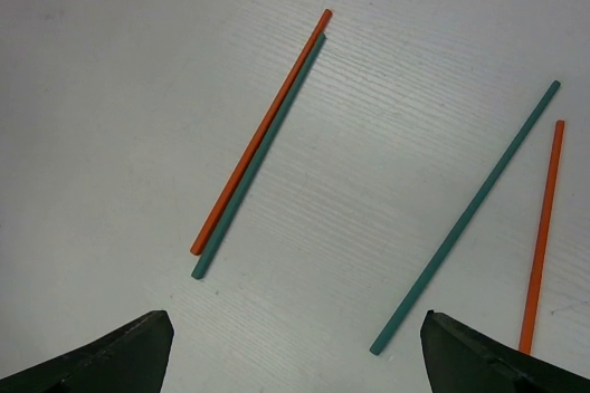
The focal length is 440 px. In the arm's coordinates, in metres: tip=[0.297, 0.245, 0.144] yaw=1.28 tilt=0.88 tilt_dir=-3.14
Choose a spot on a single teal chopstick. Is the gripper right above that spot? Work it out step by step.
Single teal chopstick: pixel (465, 217)
Spot straight below the gripper: (369, 285)
Error right in the picture ≈ 0.057 m
Error up in the picture ≈ 0.042 m
Picture right, in the arm's axes = (cos(yaw), sin(yaw)) = (cos(1.28), sin(1.28)) = (0.287, 0.958)
Picture up, in the arm's axes = (-sin(yaw), cos(yaw)) = (-0.958, 0.287)
Move = error right * picture right + error up * picture up = 0.057 * (0.287, 0.958) + 0.042 * (-0.958, 0.287) = (-0.024, 0.067) m
New position = tip + move = (0.297, 0.245) + (-0.024, 0.067) = (0.273, 0.312) m
Length of the move = sqrt((-0.024)^2 + 0.067^2) = 0.071 m
Lined up (within 0.02 m)? 0.071 >= 0.02, so no
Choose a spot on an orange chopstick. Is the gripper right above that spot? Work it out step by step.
Orange chopstick: pixel (262, 128)
Spot straight below the gripper: (369, 285)
Error right in the picture ≈ -0.072 m
Error up in the picture ≈ 0.106 m
Picture right, in the arm's axes = (cos(yaw), sin(yaw)) = (cos(1.28), sin(1.28)) = (0.287, 0.958)
Picture up, in the arm's axes = (-sin(yaw), cos(yaw)) = (-0.958, 0.287)
Move = error right * picture right + error up * picture up = -0.072 * (0.287, 0.958) + 0.106 * (-0.958, 0.287) = (-0.122, -0.039) m
New position = tip + move = (0.297, 0.245) + (-0.122, -0.039) = (0.175, 0.206) m
Length of the move = sqrt((-0.122)^2 + (-0.039)^2) = 0.128 m
Lined up (within 0.02 m)? 0.128 >= 0.02, so no
